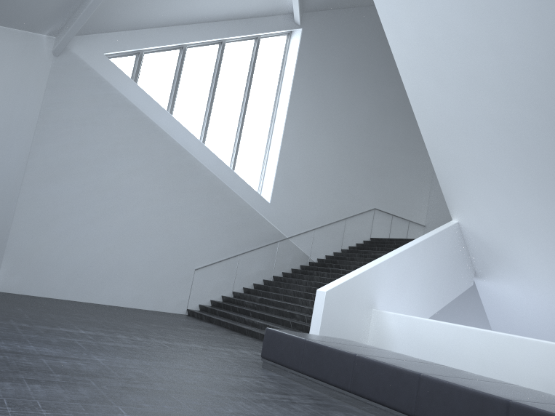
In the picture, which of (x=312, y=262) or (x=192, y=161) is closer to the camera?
(x=192, y=161)

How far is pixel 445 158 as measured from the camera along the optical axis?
15241 millimetres

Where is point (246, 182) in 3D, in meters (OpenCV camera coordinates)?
(-0.94, -0.78, 19.52)

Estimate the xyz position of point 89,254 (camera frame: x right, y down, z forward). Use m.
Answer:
(-4.63, 1.15, 16.14)

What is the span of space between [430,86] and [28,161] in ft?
30.4

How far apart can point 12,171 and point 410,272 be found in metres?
9.23

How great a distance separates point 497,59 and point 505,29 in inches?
30.2

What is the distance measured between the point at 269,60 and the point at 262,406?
1587 centimetres

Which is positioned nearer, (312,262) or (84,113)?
(84,113)

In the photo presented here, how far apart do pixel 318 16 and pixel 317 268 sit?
27.6ft

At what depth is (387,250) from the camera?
20.9m

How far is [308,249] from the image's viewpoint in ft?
70.4

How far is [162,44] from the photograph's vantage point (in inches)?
682

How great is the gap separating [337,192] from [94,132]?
921cm

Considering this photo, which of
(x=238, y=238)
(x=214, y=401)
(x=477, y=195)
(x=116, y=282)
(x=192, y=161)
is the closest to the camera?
(x=214, y=401)

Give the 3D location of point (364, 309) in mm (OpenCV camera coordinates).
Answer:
(1814, 2103, 13410)

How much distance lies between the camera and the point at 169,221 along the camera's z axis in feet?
58.0

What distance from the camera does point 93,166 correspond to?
1612 centimetres

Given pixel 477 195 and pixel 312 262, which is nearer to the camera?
pixel 477 195

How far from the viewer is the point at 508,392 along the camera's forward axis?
616cm

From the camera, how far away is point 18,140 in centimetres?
1443

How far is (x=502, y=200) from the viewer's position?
1432 centimetres

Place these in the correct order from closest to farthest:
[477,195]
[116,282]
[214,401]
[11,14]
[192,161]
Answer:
1. [214,401]
2. [11,14]
3. [477,195]
4. [116,282]
5. [192,161]
